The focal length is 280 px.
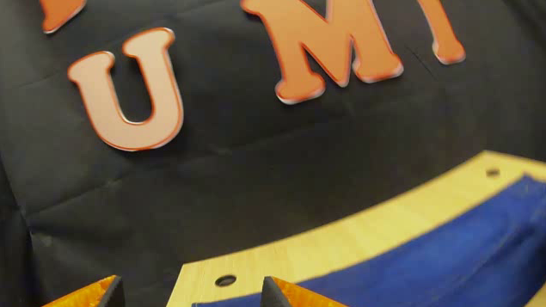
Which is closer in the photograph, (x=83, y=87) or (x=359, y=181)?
(x=83, y=87)

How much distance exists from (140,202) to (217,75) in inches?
17.32

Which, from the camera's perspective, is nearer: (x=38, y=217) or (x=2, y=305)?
(x=2, y=305)

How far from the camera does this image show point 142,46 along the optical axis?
551mm

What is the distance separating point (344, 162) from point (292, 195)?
0.175m

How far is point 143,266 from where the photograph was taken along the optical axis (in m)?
0.736

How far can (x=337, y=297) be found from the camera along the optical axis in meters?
0.469

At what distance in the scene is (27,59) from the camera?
493 mm

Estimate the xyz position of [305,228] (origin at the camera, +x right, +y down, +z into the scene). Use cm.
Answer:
(10.6, 24.6, 79.1)

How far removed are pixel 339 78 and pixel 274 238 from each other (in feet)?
1.745

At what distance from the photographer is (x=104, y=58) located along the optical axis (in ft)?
1.792

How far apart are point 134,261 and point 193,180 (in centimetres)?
38.5

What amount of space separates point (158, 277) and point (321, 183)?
61.1 cm

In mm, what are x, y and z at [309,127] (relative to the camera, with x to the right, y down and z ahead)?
(93, -72, 688)

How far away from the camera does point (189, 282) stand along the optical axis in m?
0.664

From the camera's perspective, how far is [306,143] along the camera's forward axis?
0.700 m

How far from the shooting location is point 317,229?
0.809 meters

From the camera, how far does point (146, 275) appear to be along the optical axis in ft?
2.444

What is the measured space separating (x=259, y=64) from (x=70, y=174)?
605 millimetres

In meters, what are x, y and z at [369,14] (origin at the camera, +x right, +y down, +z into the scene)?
(0.284, -0.403, 0.612)
